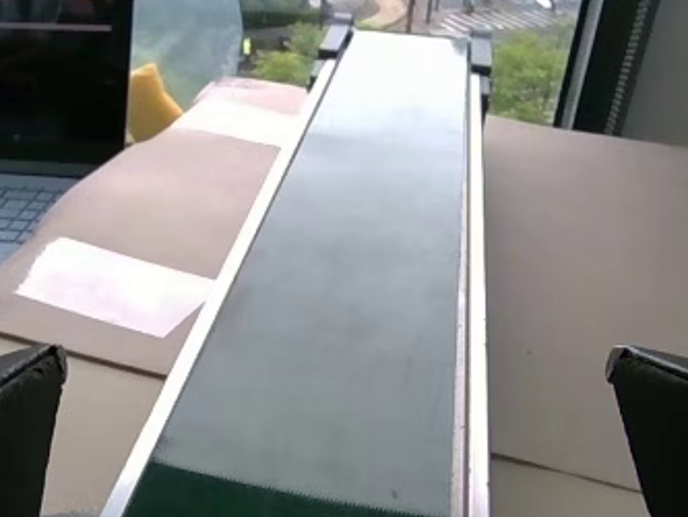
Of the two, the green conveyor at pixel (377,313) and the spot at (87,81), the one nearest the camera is the green conveyor at pixel (377,313).
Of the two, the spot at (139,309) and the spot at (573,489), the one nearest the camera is the spot at (573,489).
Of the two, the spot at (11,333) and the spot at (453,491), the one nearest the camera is the spot at (453,491).
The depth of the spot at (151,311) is 363 mm.
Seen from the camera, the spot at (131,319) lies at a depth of 356 mm.
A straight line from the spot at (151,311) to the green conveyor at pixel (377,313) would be 173 mm long.
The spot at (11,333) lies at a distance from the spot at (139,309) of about 57 mm.
